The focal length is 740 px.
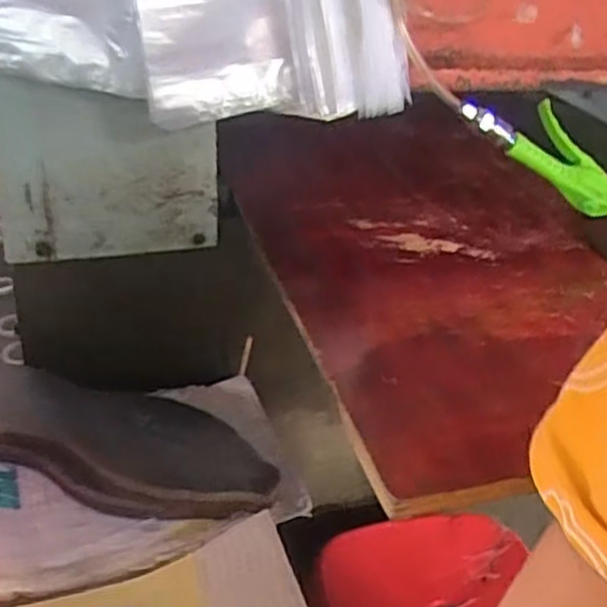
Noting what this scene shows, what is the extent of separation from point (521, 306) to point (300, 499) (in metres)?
0.264

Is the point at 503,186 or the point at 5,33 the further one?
the point at 503,186

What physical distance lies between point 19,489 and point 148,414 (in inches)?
4.96

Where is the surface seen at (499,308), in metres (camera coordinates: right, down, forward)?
(0.157, 0.004, 0.587)

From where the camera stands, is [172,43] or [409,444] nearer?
[409,444]

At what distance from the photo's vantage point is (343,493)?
40.12 inches

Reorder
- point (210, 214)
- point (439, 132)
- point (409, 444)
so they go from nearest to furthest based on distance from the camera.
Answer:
point (409, 444) → point (210, 214) → point (439, 132)

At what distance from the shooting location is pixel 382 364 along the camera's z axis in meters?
0.510

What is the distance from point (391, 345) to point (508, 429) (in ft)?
0.357

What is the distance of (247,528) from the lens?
60.9 centimetres

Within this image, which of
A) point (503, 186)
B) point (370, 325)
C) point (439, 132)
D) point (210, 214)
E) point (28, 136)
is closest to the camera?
point (370, 325)

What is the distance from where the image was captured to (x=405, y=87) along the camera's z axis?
2.064 feet

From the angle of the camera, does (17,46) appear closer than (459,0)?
Yes

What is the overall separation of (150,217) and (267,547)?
0.313m

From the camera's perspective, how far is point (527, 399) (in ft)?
1.586

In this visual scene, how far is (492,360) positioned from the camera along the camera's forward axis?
0.525 metres

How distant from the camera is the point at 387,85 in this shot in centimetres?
62.2

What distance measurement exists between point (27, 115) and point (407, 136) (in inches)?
19.33

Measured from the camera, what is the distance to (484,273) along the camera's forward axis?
25.29 inches

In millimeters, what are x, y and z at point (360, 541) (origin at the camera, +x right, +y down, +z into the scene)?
(71, 298, 937)

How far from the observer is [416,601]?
2.933 ft

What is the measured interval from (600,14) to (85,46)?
0.531 meters

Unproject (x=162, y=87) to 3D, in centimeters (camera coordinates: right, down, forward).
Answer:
(-10.8, -16.5, 56.5)
